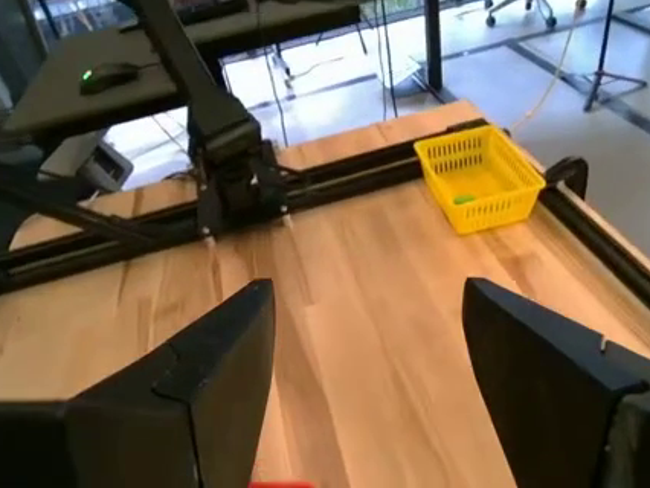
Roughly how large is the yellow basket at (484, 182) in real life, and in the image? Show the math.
Real size ≈ 12.2 cm
Opposite edges: (431, 190), (531, 166)
Size in pixels = √((531 - 431)² + (190 - 166)²) = 103 px
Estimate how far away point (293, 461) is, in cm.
41.3
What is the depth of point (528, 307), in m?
0.09
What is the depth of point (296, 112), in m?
2.83
